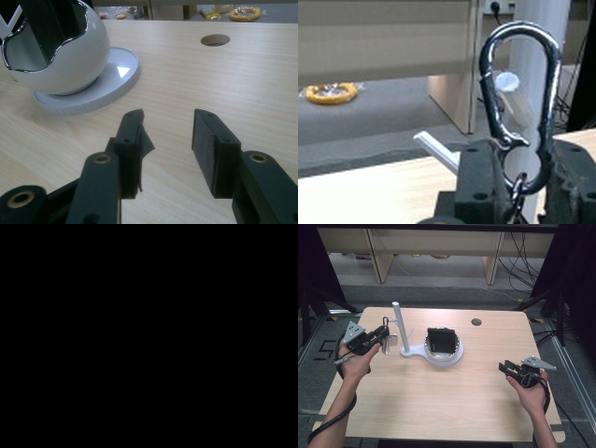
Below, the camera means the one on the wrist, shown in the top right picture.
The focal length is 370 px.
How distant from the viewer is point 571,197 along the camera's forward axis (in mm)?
78

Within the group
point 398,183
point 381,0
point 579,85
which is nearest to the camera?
point 398,183

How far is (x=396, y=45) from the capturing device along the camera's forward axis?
1479mm

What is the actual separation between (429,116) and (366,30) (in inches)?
28.81

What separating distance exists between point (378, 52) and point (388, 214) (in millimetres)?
1163

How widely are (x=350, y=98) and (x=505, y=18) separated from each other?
1066 millimetres

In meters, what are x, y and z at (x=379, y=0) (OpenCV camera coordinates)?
(-0.231, -0.389, 1.389)

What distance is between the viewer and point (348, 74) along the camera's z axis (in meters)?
1.481

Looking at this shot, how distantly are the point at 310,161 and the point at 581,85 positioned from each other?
1.160m

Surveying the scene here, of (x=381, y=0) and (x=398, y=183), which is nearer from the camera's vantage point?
(x=398, y=183)

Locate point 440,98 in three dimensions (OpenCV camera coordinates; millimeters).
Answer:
(-32, -69, 2128)

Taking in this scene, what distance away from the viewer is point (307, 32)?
137.5 centimetres

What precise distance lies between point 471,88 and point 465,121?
0.209 meters

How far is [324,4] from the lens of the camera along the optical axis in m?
1.350

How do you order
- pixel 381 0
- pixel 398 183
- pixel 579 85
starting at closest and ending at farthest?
pixel 398 183 < pixel 381 0 < pixel 579 85

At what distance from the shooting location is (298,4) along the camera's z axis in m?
1.330

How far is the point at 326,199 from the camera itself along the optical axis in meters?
0.393

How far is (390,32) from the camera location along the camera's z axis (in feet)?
4.751

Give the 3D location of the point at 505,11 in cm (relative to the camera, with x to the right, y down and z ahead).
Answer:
(23.9, -40.1, 151.3)

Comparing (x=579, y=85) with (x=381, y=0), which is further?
(x=579, y=85)

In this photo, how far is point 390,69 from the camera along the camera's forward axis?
1.514 meters

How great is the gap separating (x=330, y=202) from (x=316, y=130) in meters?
1.552
